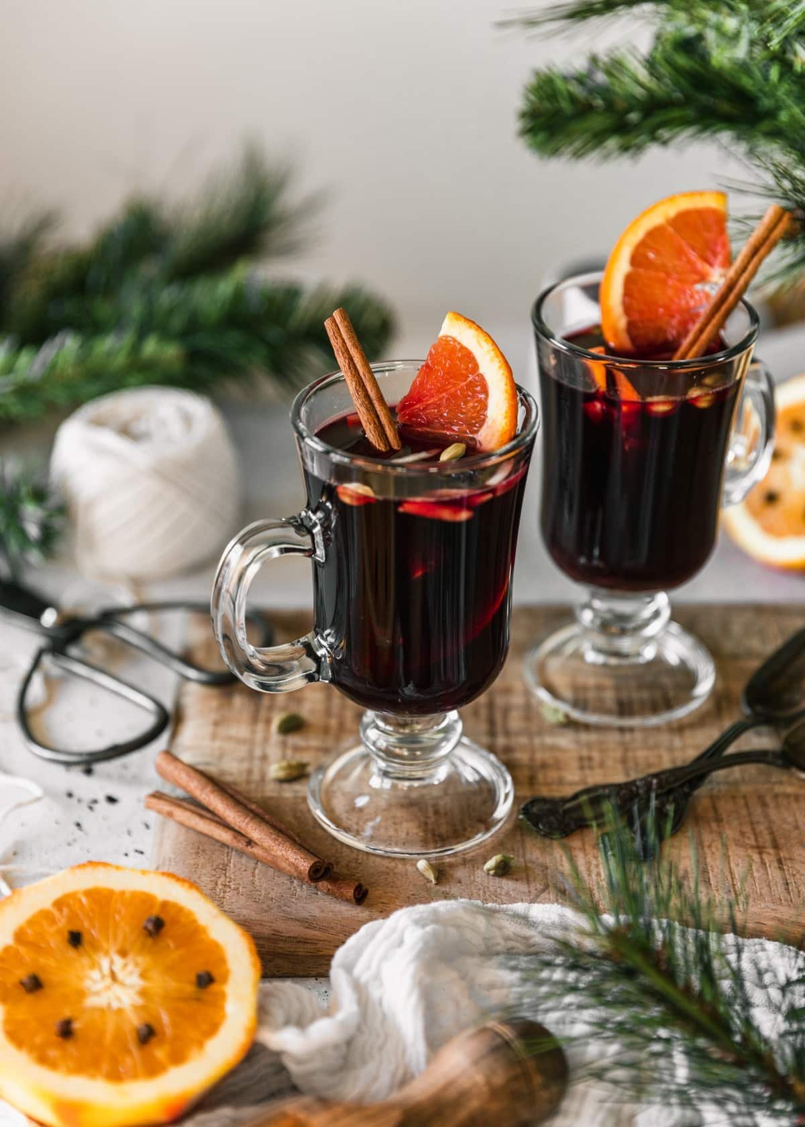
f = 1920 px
Question: how wide the glass mug with handle near x=392, y=621 is? Measure in m.
Answer: 0.085

Question: How long is the dark red beverage near x=416, y=578 physically? Measure in m.
Answer: 0.077

Question: How far back from the lens is the dark red beverage near x=416, y=578? Measure in m.
Answer: 0.537

Question: The ball of white twine near x=145, y=482 — how wide is it in reality? Measure in m.
Answer: 0.070

Question: How wide is the dark red beverage near x=416, y=578, for grasping purposes? Measure in m.
Answer: 0.055

Question: Tell me the actual length of the glass mug with handle near x=392, y=621. Measure in m.
Answer: 0.142

